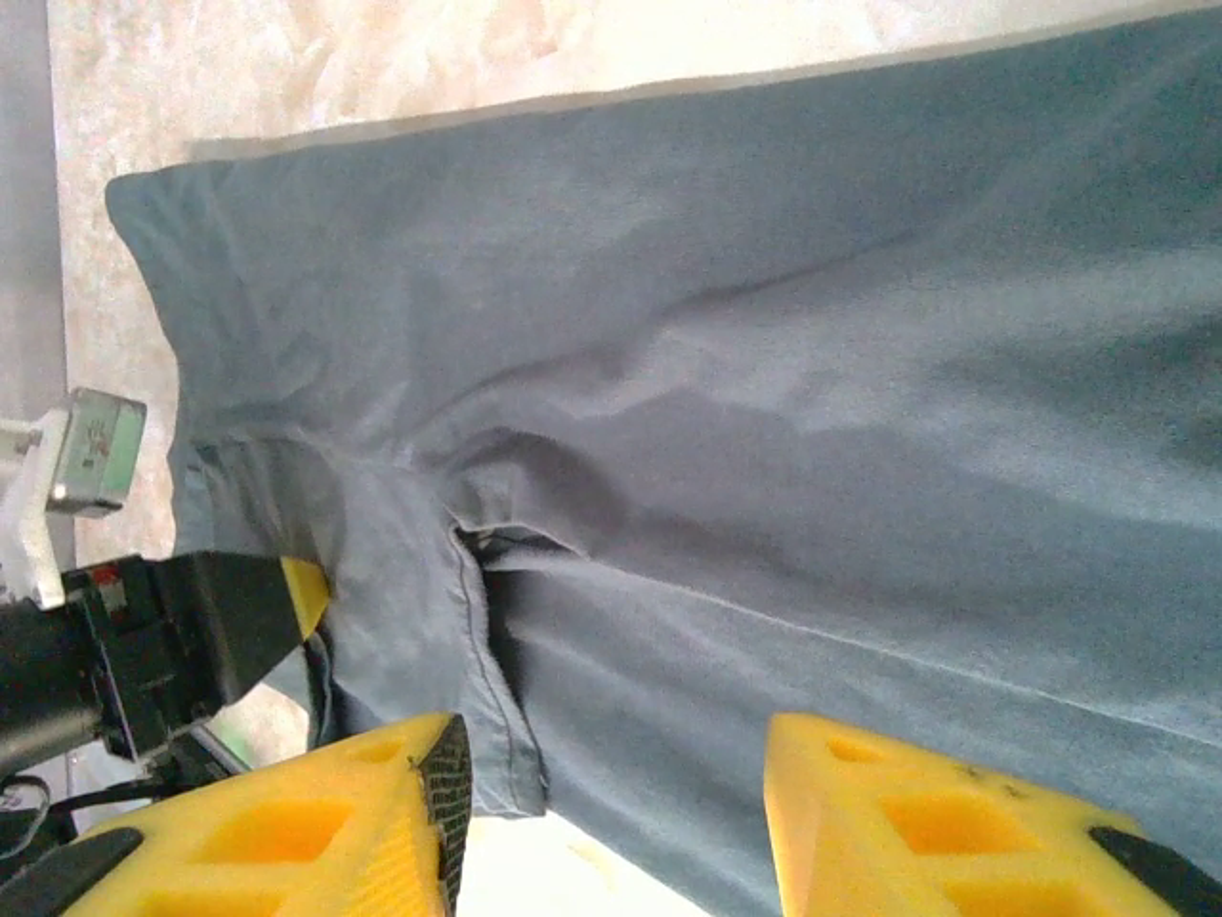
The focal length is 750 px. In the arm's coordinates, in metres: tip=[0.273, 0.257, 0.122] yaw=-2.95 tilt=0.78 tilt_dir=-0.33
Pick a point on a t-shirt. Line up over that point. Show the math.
T-shirt: at (802, 383)
Spot straight below the gripper: (914, 582)
Offset right in the picture ~ -0.029 m
Offset up in the picture ~ 0.047 m
Picture right, in the arm's axes = (cos(yaw), sin(yaw)) = (cos(-2.95), sin(-2.95)) = (-0.982, -0.190)
Picture up, in the arm's axes = (-sin(yaw), cos(yaw)) = (0.190, -0.982)
Move = offset right * picture right + offset up * picture up = -0.029 * (-0.982, -0.190) + 0.047 * (0.190, -0.982) = (0.037, -0.041) m
Target = tip + move = (0.273, 0.257) + (0.037, -0.041) = (0.310, 0.216) m
Distance to move = sqrt(0.037**2 + (-0.041)**2) = 0.055 m
Lined up to begin with (within 0.02 m)? 0.055 >= 0.02, so no
